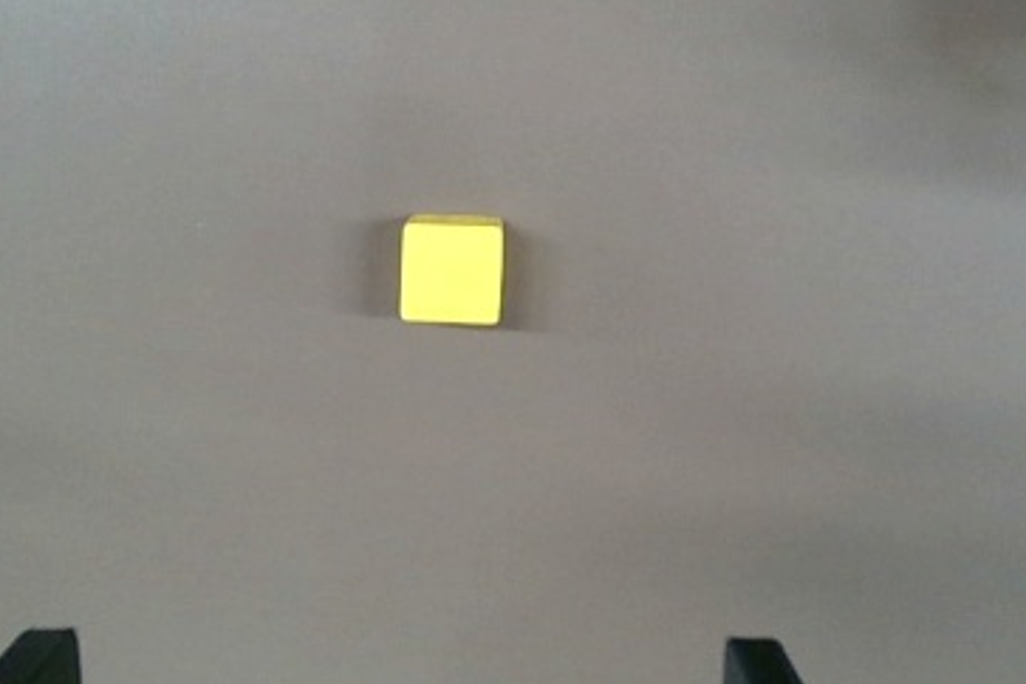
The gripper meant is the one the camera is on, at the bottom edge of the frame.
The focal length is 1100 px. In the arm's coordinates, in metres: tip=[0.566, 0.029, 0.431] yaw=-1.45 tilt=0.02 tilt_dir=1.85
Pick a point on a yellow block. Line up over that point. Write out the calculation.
Yellow block: at (450, 250)
Where the gripper would land: (473, 295)
Gap right in the picture ~ -0.011 m
Gap up in the picture ~ 0.023 m
Picture right, in the arm's axes = (cos(yaw), sin(yaw)) = (cos(-1.45), sin(-1.45)) = (0.121, -0.993)
Picture up, in the arm's axes = (-sin(yaw), cos(yaw)) = (0.993, 0.121)
Move = gap right * picture right + gap up * picture up = -0.011 * (0.121, -0.993) + 0.023 * (0.993, 0.121) = (0.022, 0.014) m
Target = tip + move = (0.566, 0.029) + (0.022, 0.014) = (0.588, 0.043) m
Distance to move = sqrt(0.022**2 + 0.014**2) = 0.026 m
Lined up before moving (within 0.02 m)? 0.026 >= 0.02, so no
